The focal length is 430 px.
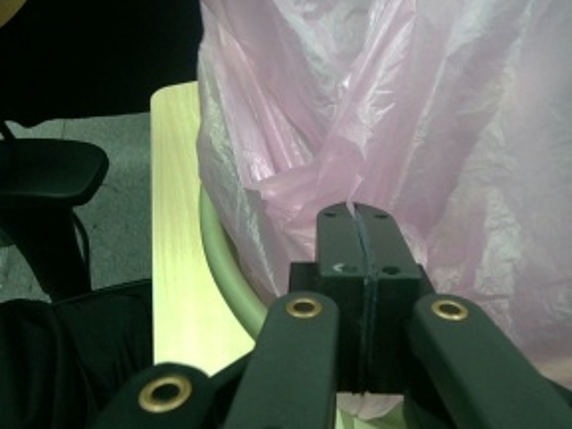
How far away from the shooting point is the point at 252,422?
5.2cm

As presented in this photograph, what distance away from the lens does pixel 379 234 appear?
0.102 metres

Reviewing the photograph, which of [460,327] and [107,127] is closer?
[460,327]

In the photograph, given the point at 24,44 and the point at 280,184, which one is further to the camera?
the point at 24,44

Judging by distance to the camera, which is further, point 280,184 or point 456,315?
point 280,184

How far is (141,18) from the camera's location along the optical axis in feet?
3.740

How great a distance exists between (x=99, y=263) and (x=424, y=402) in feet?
4.392

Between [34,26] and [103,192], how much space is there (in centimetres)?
53.9

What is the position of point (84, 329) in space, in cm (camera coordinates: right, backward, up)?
(-21.4, -46.8, -12.2)

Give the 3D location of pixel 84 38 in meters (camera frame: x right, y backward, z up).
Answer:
(-0.541, -1.167, 0.474)

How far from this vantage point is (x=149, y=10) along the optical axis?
1.122 meters

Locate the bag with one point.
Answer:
(501, 137)

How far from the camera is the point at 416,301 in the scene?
0.081m

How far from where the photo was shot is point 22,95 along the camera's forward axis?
129.4 centimetres

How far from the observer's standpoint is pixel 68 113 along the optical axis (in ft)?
4.529

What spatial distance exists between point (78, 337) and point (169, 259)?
149 millimetres

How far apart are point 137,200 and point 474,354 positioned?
146.0cm

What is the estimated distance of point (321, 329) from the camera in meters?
0.069
